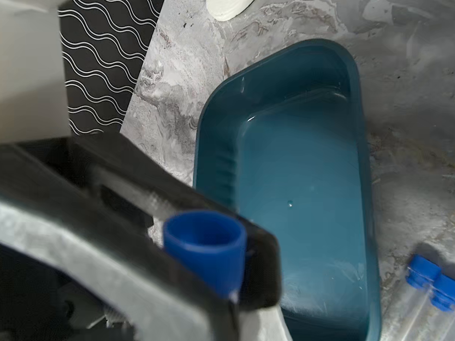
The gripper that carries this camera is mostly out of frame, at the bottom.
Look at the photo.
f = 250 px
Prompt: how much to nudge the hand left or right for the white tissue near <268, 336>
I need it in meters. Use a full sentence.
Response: To be in line with the white tissue near <268, 336>, the fingertips should slide 0.017 m to the right.

